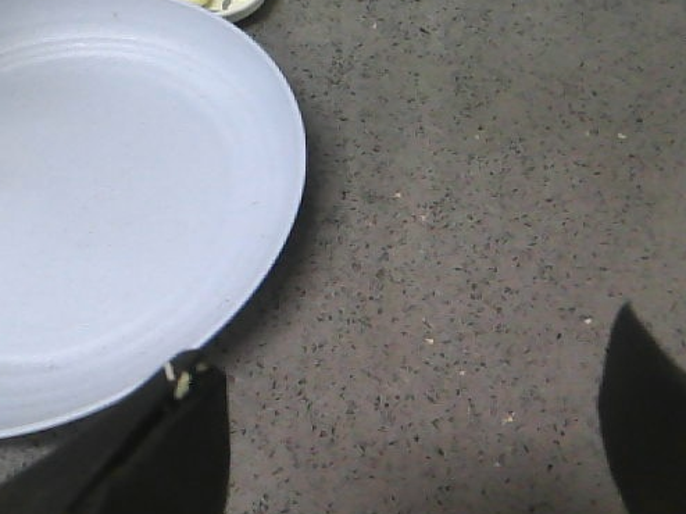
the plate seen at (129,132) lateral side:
left
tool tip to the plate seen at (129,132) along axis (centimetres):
23.0
